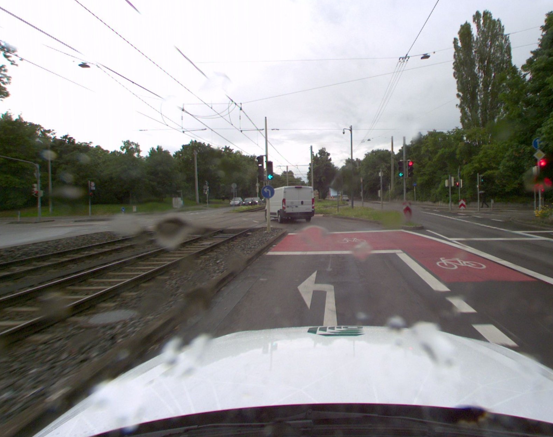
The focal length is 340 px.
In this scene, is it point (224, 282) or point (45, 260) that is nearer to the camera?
point (224, 282)

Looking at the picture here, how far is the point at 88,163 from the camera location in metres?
53.8

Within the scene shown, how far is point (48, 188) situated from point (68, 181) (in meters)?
6.42

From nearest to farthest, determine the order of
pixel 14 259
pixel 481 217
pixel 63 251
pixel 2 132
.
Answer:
pixel 14 259 → pixel 63 251 → pixel 481 217 → pixel 2 132

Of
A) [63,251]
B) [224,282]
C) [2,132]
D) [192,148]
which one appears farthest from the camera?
[192,148]

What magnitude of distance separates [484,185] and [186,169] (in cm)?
5767

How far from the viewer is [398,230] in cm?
1382

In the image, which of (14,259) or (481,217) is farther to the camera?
(481,217)

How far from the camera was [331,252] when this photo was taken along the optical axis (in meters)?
9.27

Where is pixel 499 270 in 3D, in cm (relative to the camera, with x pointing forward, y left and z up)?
(615, -443, -104)

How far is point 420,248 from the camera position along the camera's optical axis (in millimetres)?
9261

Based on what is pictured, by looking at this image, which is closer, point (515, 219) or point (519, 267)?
point (519, 267)

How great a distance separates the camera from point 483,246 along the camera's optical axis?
9.18 metres

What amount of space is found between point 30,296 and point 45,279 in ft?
5.13

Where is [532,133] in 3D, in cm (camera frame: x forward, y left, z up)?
(1731, -1489, 485)

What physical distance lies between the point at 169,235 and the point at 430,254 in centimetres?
1225

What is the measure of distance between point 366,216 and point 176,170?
4766 cm

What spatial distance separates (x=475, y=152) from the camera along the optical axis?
35.2 metres

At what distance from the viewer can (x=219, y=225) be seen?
20297 millimetres

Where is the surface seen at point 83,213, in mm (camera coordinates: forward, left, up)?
(49083, 24585, 803)

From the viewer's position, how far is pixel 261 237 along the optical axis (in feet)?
42.2

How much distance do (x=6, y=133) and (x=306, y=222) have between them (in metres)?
50.4

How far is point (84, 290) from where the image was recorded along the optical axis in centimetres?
764
